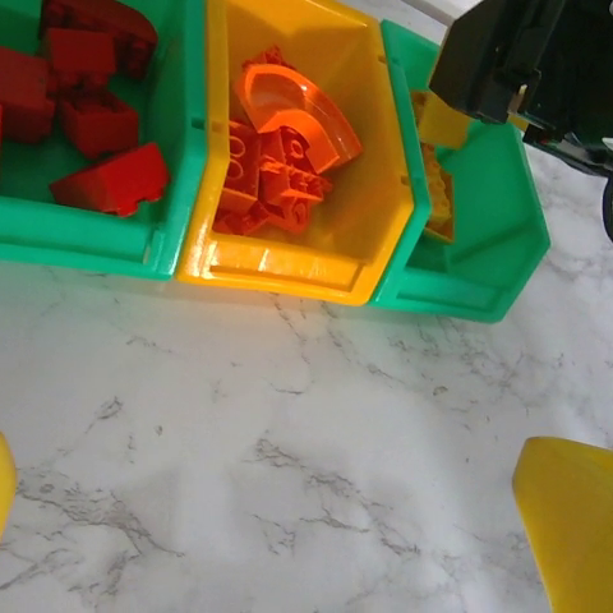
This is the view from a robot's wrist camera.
Please check if the fingers are aligned to the yellow container near (335, 262) within 4 cm. Answer yes or no. No
Still short of the yellow container near (335, 262) after the jaws advance 10 cm straight ahead? Answer yes or no. Yes
